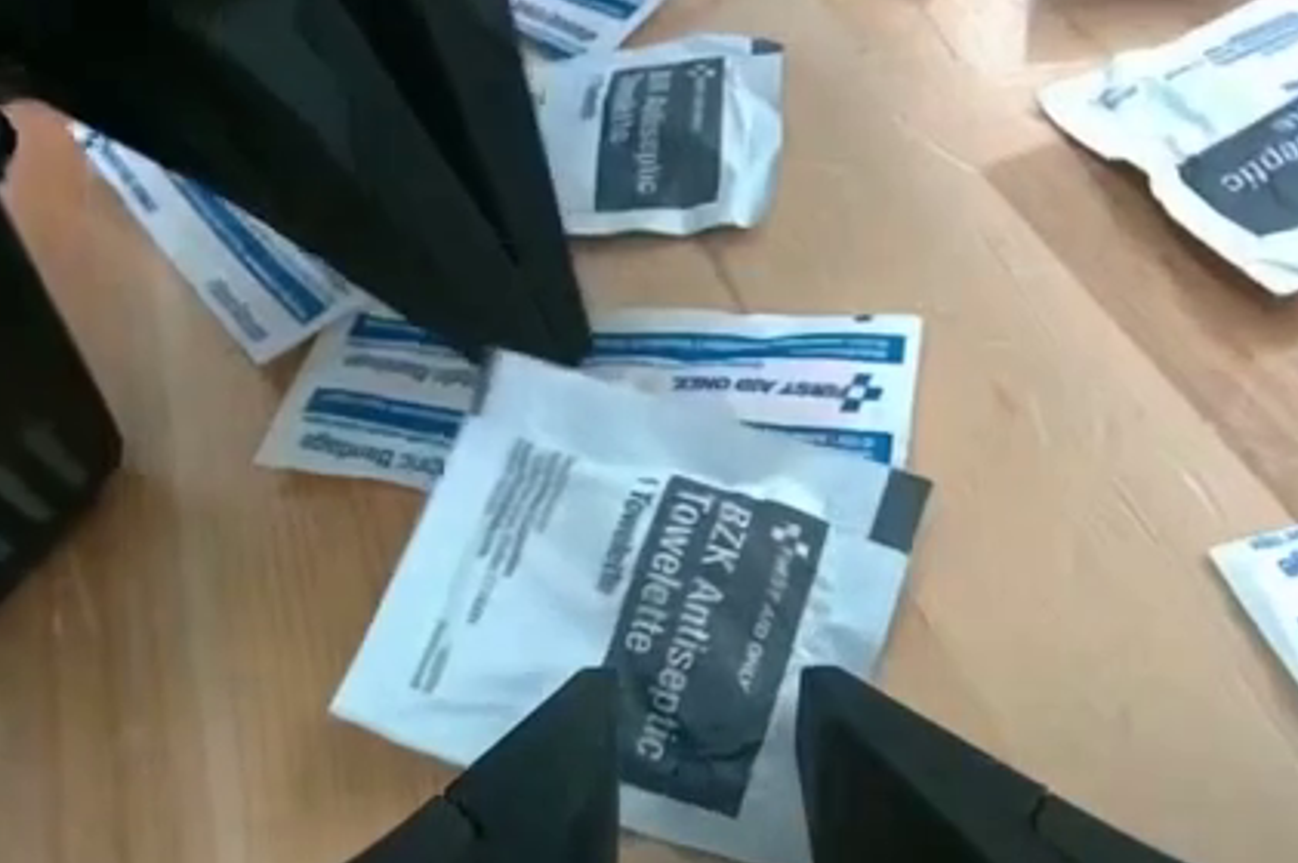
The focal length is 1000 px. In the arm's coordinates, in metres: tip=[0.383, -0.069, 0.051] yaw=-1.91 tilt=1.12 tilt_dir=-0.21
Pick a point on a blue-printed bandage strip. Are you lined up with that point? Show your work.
Blue-printed bandage strip: at (744, 359)
Where the gripper would land if lowered straight down: (726, 748)
Gap right in the picture ≈ 0.009 m
Gap up in the picture ≈ 0.056 m
Picture right, in the arm's axes = (cos(yaw), sin(yaw)) = (cos(-1.91), sin(-1.91)) = (-0.333, -0.943)
Picture up, in the arm's axes = (-sin(yaw), cos(yaw)) = (0.943, -0.333)
Move = gap right × picture right + gap up × picture up = 0.009 × (-0.333, -0.943) + 0.056 × (0.943, -0.333) = (0.050, -0.027) m
Goal = tip + move = (0.383, -0.069) + (0.050, -0.027) = (0.433, -0.096) m
Distance to move = √(0.050² + (-0.027)²) = 0.057 m
Lined up (within 0.02 m)? 0.057 ≥ 0.02, so no
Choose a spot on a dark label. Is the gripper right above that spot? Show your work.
Dark label: at (649, 599)
Where the gripper would land if lowered straight down: (726, 748)
Gap right in the picture ≈ -0.008 m
Gap up in the picture ≈ 0.020 m
Picture right, in the arm's axes = (cos(yaw), sin(yaw)) = (cos(-1.91), sin(-1.91)) = (-0.333, -0.943)
Picture up, in the arm's axes = (-sin(yaw), cos(yaw)) = (0.943, -0.333)
Move = gap right × picture right + gap up × picture up = -0.008 × (-0.333, -0.943) + 0.020 × (0.943, -0.333) = (0.022, 0.001) m
Goal = tip + move = (0.383, -0.069) + (0.022, 0.001) = (0.405, -0.068) m
Distance to move = √(0.022² + 0.001²) = 0.022 m
Lined up (within 0.02 m)? 0.022 ≥ 0.02, so no
